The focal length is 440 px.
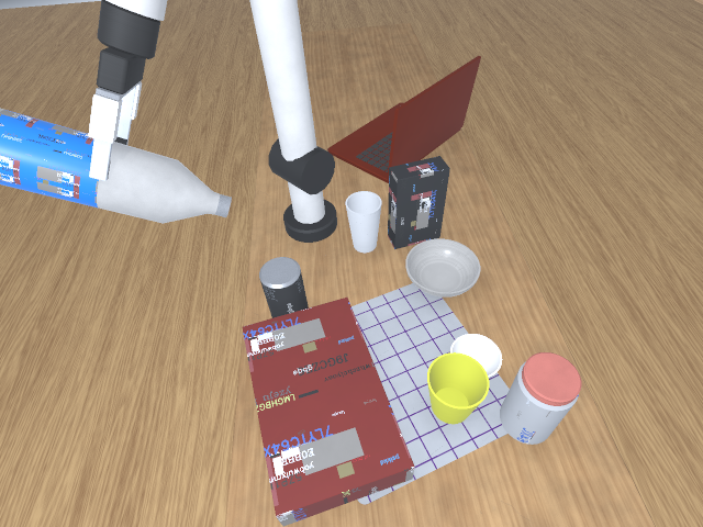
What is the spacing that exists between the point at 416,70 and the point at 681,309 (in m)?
1.264

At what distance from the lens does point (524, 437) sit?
596 mm

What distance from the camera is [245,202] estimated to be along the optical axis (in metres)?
2.081

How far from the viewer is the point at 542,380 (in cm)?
52.8

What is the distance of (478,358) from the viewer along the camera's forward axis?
2.300 ft

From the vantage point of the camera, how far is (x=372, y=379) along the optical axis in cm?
63.1

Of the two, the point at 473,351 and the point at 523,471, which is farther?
the point at 473,351

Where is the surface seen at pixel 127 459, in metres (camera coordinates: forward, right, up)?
(1.306, -0.670, -0.588)

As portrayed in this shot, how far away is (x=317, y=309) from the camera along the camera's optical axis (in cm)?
71.9

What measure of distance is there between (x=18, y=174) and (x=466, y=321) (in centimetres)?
66.7

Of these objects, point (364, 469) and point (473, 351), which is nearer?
point (364, 469)

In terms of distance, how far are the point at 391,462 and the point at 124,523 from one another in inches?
40.73

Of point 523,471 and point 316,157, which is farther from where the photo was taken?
point 316,157

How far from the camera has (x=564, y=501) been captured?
564 millimetres

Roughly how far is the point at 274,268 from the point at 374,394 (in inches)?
9.78

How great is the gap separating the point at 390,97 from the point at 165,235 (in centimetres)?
121.7

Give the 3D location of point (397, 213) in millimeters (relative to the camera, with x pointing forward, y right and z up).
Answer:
(804, 84, 92)

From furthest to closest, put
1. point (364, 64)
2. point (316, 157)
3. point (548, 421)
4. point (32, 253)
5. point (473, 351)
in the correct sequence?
point (32, 253) → point (364, 64) → point (316, 157) → point (473, 351) → point (548, 421)

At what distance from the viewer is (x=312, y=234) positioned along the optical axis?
34.60 inches

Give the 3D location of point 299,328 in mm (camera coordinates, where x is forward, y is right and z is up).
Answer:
(695, -83, -104)

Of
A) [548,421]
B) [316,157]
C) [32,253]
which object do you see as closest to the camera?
[548,421]

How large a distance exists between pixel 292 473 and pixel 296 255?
0.435 meters

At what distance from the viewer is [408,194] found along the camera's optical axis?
779 millimetres
